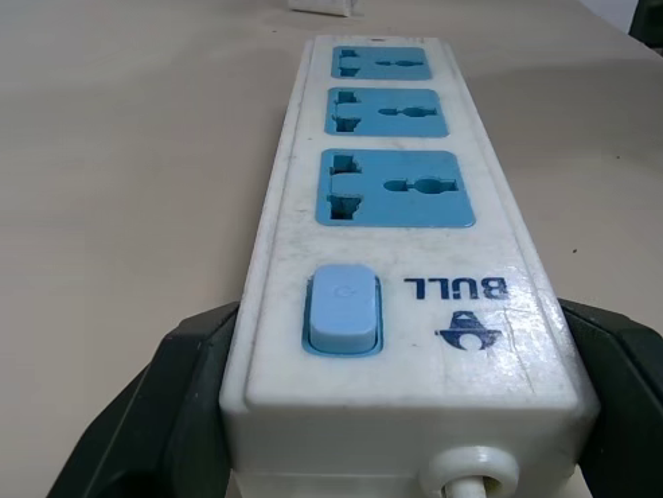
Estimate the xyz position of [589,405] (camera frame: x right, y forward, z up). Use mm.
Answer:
(37, 74, -22)

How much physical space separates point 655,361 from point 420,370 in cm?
3.2

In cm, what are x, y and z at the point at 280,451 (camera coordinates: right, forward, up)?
(-0.8, 7.9, -3.1)

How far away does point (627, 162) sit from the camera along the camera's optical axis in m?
0.195

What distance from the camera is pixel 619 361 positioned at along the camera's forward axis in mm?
71

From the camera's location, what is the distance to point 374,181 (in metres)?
0.122

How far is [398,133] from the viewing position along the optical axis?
142 millimetres

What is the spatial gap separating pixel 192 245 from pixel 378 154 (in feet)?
0.203

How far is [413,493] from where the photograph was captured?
0.086 m

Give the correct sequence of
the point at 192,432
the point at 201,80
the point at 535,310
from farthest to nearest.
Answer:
the point at 201,80 → the point at 535,310 → the point at 192,432

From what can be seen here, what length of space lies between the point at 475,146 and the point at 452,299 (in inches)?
2.39

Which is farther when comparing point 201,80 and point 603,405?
point 201,80

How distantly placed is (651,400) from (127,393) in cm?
6.7

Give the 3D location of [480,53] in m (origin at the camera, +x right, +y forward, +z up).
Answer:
(0.081, 0.290, 0.106)

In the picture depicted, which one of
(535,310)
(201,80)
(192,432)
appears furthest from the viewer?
(201,80)

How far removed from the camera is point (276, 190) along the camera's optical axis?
0.121m

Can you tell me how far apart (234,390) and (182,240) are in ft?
0.301

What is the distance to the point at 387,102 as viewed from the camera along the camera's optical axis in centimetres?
15.8

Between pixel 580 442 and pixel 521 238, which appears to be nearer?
pixel 580 442

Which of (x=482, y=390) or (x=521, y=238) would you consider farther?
(x=521, y=238)

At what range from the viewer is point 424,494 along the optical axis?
8.4cm

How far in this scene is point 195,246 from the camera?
157mm

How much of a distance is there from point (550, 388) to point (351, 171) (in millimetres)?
74
